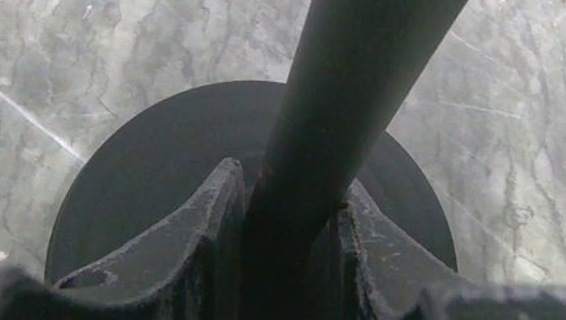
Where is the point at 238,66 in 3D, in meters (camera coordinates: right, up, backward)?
(-0.015, 0.033, -0.201)

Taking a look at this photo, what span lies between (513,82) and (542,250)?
71mm

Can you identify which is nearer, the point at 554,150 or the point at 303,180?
the point at 303,180

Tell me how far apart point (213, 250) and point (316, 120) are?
2.8 cm

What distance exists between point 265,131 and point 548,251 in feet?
0.348

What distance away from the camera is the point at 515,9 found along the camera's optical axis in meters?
0.249

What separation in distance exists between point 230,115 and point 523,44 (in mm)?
138

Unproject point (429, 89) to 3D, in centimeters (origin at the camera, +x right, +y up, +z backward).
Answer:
(5.6, 2.7, -21.6)

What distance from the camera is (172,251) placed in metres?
0.092

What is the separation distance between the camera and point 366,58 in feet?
0.241

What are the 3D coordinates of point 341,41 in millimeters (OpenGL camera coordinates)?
(8, 15, -73)

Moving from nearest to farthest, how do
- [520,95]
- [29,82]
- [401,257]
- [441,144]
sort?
1. [401,257]
2. [29,82]
3. [441,144]
4. [520,95]

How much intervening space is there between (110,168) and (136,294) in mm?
104

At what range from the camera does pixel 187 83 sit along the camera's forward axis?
0.632 feet

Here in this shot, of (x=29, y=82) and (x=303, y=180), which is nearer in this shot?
(x=303, y=180)

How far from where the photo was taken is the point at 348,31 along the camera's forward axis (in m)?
0.071

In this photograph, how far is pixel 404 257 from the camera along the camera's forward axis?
8.8 cm

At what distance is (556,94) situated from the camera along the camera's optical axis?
23.1 centimetres

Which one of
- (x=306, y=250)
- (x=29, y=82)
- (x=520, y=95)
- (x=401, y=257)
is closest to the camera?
(x=401, y=257)

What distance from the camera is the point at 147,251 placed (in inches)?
3.63

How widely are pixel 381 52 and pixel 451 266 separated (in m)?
0.126

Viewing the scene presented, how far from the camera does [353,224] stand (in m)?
0.103

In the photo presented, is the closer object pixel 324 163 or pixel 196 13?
pixel 324 163
